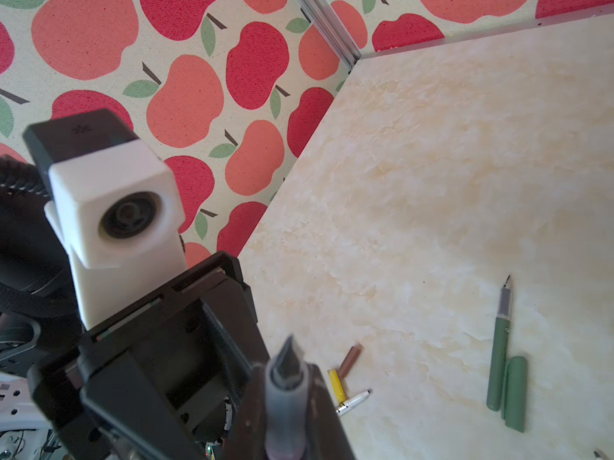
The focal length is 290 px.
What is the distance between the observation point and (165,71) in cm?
56.5

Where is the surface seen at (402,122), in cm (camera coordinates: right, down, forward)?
(17.0, -18.3, 53.7)

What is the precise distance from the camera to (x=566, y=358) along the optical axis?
0.929 feet

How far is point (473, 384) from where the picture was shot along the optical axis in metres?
0.318

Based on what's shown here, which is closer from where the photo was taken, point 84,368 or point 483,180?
point 84,368

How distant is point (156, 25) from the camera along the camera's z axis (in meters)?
0.533

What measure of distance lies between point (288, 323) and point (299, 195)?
262 mm

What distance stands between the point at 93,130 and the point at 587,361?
1.250ft

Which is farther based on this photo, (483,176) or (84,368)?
(483,176)

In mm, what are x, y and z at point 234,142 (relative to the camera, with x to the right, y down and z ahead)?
(-178, -200, 690)

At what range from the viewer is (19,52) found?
439 mm

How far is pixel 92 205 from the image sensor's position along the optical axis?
0.084 metres

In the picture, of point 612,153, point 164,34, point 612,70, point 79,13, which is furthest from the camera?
point 164,34

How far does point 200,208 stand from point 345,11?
0.553 meters

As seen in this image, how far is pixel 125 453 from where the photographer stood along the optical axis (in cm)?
12.0

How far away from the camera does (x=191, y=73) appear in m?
0.593

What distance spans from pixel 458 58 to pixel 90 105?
67.2 centimetres

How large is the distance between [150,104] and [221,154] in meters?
0.178

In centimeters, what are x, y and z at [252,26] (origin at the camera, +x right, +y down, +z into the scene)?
(-12.4, -43.2, 63.3)

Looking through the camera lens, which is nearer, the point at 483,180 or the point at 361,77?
the point at 483,180

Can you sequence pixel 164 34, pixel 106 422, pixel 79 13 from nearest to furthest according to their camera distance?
pixel 106 422
pixel 79 13
pixel 164 34

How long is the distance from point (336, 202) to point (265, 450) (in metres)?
0.507

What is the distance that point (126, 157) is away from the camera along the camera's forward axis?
0.092m
